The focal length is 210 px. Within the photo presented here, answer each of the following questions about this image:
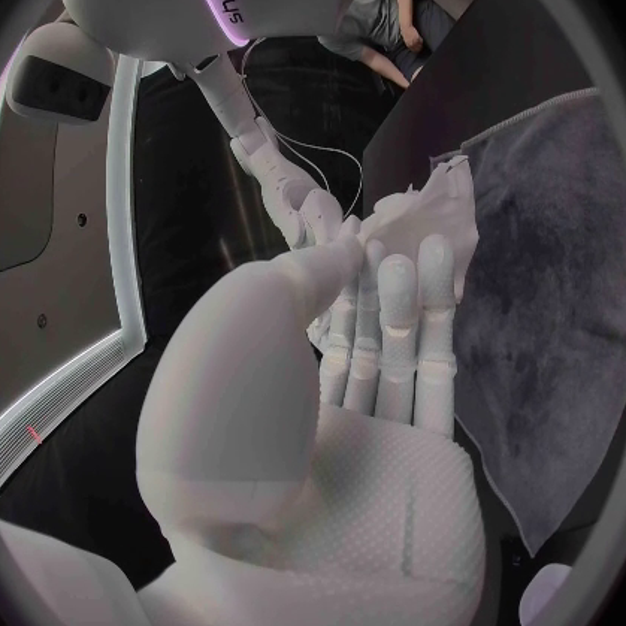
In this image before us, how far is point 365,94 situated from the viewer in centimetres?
103.5

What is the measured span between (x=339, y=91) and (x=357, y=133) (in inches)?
10.66

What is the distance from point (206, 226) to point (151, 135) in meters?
0.75

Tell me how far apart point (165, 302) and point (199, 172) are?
0.74 m

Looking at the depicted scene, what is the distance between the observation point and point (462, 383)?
0.726 ft

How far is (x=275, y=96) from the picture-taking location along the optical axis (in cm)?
97.3

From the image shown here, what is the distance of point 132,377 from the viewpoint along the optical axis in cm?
93.2

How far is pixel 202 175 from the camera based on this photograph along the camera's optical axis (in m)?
1.03

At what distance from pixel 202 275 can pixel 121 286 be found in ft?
2.01

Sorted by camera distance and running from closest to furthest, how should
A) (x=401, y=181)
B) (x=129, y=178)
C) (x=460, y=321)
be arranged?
(x=460, y=321), (x=401, y=181), (x=129, y=178)

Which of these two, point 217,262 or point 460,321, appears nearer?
point 460,321

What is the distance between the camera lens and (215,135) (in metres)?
0.99

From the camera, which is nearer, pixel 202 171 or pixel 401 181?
pixel 401 181

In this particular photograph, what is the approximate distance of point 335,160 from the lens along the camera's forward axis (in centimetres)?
106.8

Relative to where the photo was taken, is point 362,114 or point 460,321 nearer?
point 460,321

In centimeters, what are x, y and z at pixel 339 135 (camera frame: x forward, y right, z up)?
(108.4, 18.1, 89.2)

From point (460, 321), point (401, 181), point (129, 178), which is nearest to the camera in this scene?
point (460, 321)

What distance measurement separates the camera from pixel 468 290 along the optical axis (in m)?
0.22

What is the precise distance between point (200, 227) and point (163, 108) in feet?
2.70

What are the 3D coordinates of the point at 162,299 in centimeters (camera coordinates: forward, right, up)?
(116.4, -104.3, 7.3)

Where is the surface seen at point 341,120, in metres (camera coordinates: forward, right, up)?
(1.063, 0.195, 0.979)

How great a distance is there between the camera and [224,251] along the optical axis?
1.14m

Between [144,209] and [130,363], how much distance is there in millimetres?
861
